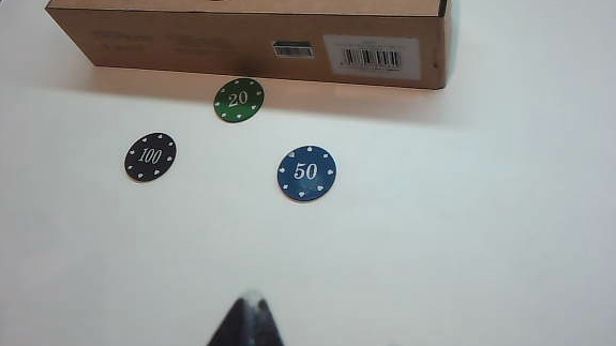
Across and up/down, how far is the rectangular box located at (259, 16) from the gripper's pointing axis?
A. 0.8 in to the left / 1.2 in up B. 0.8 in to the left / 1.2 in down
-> B
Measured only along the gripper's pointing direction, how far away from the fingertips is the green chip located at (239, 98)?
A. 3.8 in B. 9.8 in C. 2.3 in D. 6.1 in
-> B
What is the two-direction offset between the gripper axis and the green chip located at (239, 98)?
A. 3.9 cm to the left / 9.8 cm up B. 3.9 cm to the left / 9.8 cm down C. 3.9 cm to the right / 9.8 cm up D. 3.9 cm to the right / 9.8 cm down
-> B
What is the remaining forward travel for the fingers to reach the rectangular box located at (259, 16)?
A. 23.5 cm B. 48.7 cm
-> A
